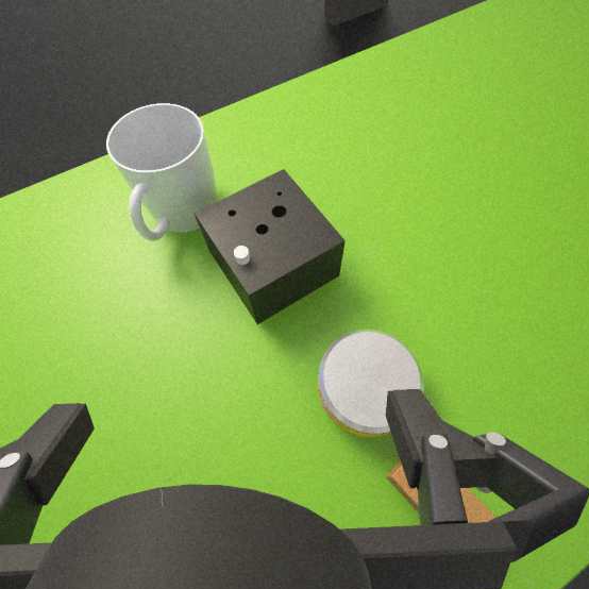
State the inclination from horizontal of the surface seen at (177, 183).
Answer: 88 deg.
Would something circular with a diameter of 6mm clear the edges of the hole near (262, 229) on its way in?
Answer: Yes.
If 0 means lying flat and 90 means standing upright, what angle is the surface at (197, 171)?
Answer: 88 deg.
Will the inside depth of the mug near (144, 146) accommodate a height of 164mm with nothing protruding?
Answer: No.
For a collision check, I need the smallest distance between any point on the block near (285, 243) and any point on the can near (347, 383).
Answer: 61mm.
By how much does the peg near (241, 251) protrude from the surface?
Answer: 11mm.
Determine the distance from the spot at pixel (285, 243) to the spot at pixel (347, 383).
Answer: 127mm.
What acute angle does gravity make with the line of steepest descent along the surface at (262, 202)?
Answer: 90 deg.
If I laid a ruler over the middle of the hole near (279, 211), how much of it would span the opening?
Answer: 14mm.
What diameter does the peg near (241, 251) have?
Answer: 12mm.
